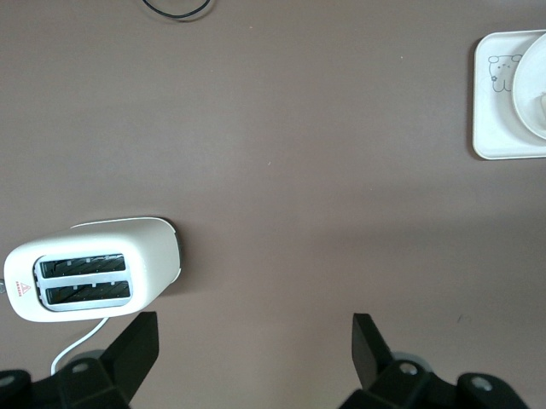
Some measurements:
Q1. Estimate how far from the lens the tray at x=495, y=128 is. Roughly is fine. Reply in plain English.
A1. Seen from the camera, the tray at x=495, y=128 lies at a depth of 61 cm.

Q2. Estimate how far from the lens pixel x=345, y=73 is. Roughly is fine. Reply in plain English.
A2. Seen from the camera, pixel x=345, y=73 lies at a depth of 60 cm.

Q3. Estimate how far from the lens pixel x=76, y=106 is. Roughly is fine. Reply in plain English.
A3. Seen from the camera, pixel x=76, y=106 lies at a depth of 62 cm.

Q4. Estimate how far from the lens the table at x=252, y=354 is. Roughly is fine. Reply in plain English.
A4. Seen from the camera, the table at x=252, y=354 lies at a depth of 67 cm.

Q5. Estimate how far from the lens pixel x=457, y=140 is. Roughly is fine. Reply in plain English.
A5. Seen from the camera, pixel x=457, y=140 lies at a depth of 61 cm.

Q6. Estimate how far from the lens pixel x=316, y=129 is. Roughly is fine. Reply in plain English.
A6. Seen from the camera, pixel x=316, y=129 lies at a depth of 62 cm.

